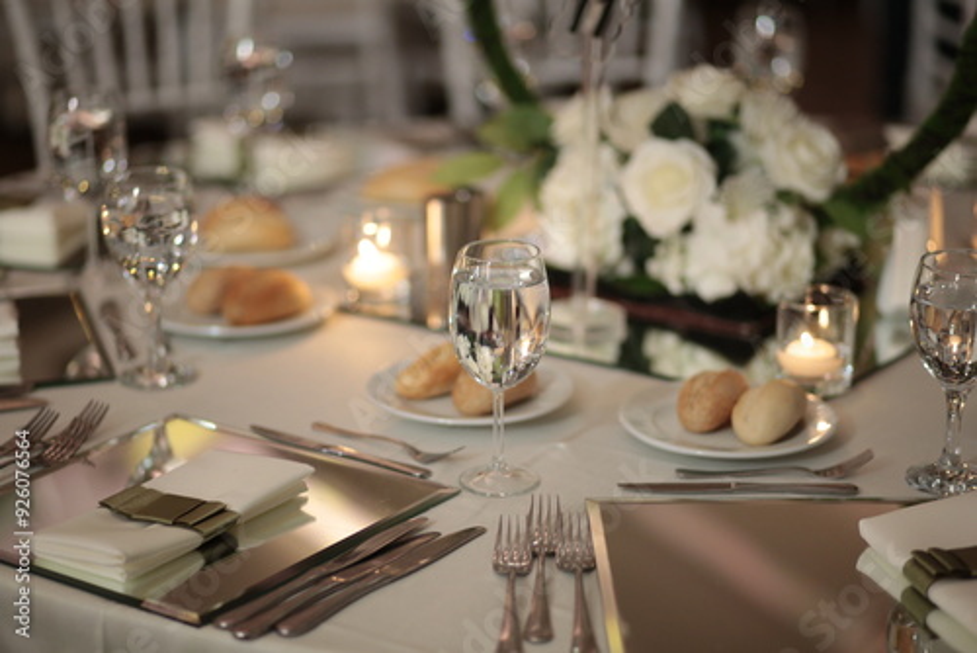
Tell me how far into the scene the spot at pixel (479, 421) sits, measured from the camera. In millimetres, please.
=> Around 1554 millimetres
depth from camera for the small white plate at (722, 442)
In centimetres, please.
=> Around 151.9 centimetres
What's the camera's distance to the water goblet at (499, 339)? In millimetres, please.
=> Around 1395 millimetres
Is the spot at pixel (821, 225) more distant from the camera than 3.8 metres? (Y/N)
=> N
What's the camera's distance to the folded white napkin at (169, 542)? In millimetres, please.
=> Around 1302 millimetres
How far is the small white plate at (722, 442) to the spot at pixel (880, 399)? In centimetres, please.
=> Around 19.9 centimetres
